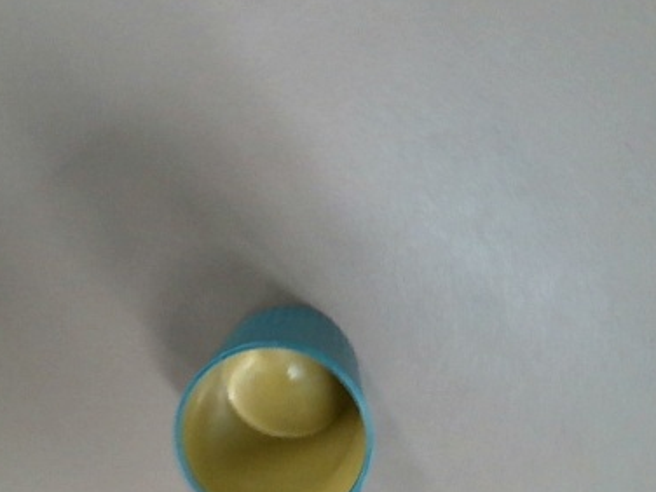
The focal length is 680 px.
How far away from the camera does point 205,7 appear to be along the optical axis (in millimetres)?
336

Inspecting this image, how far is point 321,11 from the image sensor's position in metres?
0.335

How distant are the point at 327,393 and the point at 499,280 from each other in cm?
10.3

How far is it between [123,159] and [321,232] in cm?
11.0

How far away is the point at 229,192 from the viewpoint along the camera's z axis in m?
0.344

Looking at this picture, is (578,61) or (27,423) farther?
(27,423)

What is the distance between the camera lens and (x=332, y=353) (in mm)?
288

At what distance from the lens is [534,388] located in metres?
0.349

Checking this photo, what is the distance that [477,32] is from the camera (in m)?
0.334

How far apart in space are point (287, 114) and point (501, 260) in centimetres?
12.9

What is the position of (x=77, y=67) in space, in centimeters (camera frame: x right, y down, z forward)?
(-12.9, -9.2, 34.0)

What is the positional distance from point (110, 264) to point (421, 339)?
0.546ft

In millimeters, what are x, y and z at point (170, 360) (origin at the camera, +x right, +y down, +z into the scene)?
(-84, 61, 353)

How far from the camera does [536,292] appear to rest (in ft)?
1.131

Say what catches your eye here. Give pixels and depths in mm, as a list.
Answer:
- cup (273,442): 333 mm

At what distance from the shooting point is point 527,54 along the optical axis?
0.335 metres
